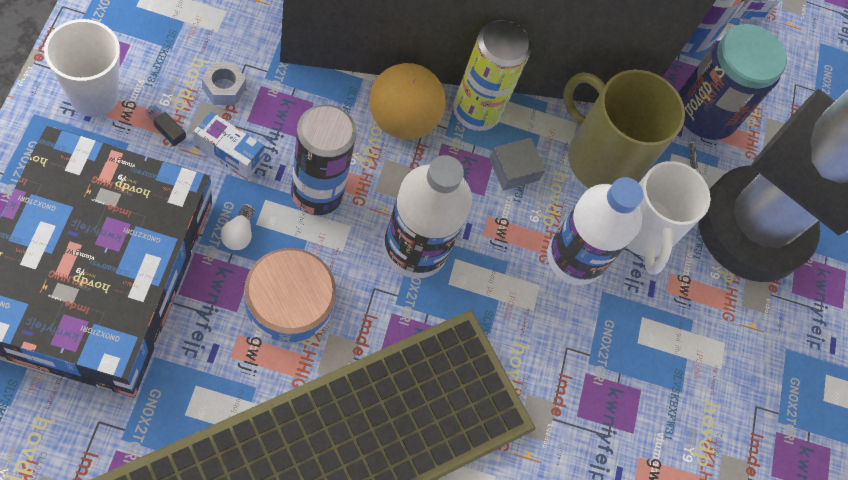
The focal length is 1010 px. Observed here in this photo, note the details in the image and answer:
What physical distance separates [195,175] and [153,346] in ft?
0.531

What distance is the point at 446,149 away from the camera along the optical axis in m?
1.067

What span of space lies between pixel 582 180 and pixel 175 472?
505mm

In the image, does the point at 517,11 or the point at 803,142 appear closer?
the point at 803,142

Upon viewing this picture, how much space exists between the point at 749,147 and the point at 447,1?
0.399m

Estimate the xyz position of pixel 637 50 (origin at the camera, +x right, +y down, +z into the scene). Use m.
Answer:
(0.216, -0.192, 1.026)

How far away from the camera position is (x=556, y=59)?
3.436ft

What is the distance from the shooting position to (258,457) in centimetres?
89.6

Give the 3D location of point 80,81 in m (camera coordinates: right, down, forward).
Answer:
(-0.318, -0.147, 0.937)

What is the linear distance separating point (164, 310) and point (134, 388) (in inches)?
2.96

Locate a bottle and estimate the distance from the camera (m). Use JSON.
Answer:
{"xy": [427, 217], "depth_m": 0.890}

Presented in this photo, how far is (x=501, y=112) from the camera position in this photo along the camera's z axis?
1.058 metres

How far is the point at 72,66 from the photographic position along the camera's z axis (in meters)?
1.001

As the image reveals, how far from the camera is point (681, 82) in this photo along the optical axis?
1152mm

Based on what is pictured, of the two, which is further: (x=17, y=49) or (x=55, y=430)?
(x=17, y=49)

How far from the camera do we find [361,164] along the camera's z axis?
104.4cm

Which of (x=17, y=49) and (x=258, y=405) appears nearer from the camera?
(x=258, y=405)

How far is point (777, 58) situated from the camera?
40.62 inches
